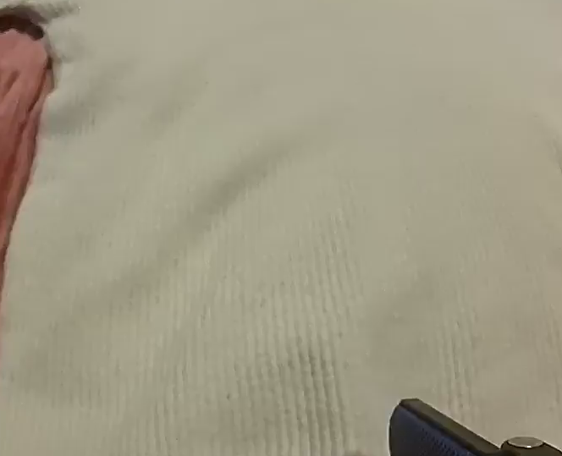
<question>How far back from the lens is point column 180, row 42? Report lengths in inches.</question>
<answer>~14.2in.</answer>
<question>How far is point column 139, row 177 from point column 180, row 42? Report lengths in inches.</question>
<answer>~4.2in.</answer>
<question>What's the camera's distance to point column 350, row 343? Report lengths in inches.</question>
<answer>~9.2in.</answer>
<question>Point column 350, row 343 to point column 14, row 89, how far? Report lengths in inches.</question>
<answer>~9.2in.</answer>
